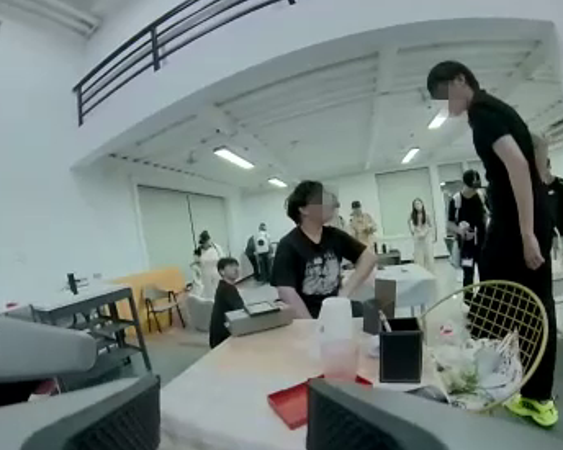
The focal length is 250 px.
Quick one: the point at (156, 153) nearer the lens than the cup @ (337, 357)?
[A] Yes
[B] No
[B] No

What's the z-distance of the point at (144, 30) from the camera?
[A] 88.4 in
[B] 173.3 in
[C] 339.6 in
[A] 88.4 in

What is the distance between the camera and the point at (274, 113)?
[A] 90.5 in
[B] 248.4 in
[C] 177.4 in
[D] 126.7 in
[D] 126.7 in

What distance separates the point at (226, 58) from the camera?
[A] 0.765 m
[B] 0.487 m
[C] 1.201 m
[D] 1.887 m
[D] 1.887 m

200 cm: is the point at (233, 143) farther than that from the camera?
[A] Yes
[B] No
[A] Yes

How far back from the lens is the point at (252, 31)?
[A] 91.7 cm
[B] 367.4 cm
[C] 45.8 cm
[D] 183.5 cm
[D] 183.5 cm

